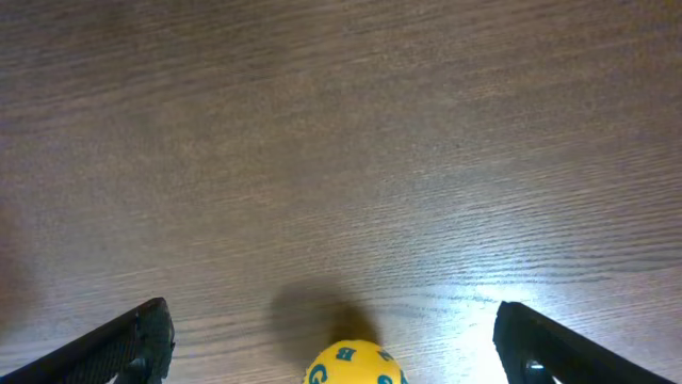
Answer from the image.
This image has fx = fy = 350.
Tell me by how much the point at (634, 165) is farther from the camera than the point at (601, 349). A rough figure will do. Around 150 mm deeper.
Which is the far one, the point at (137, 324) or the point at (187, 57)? the point at (187, 57)
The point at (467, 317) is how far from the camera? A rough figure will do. 235 mm.
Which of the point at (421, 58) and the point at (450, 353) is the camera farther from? The point at (450, 353), it's more distant.
